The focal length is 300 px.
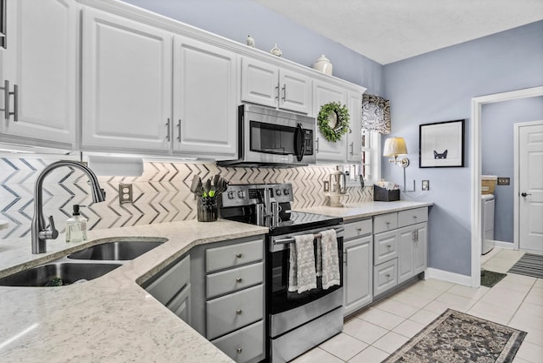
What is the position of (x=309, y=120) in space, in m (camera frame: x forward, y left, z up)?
(2.64, -0.33, 0.53)

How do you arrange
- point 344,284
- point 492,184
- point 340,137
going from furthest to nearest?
point 492,184
point 340,137
point 344,284

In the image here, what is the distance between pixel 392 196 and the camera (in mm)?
3878

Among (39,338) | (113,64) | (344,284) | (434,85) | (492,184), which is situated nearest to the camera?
(39,338)

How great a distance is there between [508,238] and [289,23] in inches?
198

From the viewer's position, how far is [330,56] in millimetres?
3465

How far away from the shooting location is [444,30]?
10.6 ft

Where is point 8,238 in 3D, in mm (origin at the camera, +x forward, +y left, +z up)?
(1542, 1363, -293)

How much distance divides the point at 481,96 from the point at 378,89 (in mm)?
1224

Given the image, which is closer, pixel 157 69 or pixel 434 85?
pixel 157 69

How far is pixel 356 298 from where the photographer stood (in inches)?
103

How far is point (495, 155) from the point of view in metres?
5.24

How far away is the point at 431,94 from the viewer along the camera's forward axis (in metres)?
3.80

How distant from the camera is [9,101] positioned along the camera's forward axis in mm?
1104

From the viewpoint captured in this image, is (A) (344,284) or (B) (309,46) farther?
(B) (309,46)

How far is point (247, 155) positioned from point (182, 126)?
51cm

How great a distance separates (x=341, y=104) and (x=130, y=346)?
9.33 feet

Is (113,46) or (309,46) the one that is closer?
(113,46)

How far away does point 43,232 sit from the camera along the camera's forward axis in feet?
4.13

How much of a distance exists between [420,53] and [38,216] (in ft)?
14.0

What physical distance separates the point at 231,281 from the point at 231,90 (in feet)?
4.31

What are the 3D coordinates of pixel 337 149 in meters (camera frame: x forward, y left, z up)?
(3.00, -0.66, 0.32)

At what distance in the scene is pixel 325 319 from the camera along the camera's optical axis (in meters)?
2.25
